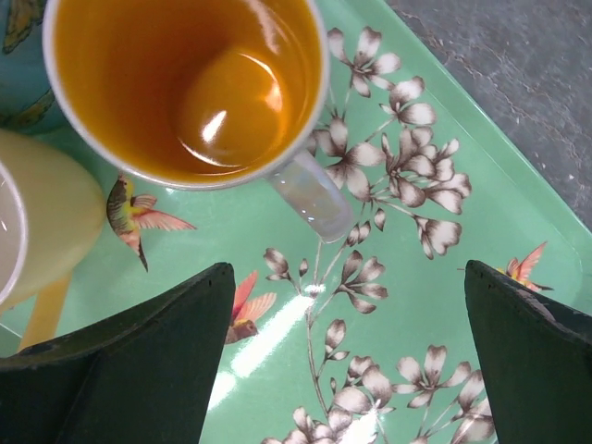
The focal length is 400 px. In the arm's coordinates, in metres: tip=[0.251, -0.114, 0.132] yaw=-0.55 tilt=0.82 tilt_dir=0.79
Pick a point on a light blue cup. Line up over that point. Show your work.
Light blue cup: pixel (4, 97)
Going straight down, the gripper lands at: (306, 236)
Error right in the picture ≈ -0.134 m
Error up in the picture ≈ 0.071 m
Picture right, in the arm's axes = (cos(yaw), sin(yaw)) = (cos(-0.55), sin(-0.55)) = (0.853, -0.523)
Picture up, in the arm's axes = (-sin(yaw), cos(yaw)) = (0.523, 0.853)
Move = error right × picture right + error up × picture up = -0.134 × (0.853, -0.523) + 0.071 × (0.523, 0.853) = (-0.077, 0.131) m
Target = tip + move = (0.251, -0.114) + (-0.077, 0.131) = (0.174, 0.017) m
Length of the move = √((-0.077)² + 0.131²) = 0.152 m
Already lined up (within 0.02 m)? 0.152 ≥ 0.02, so no
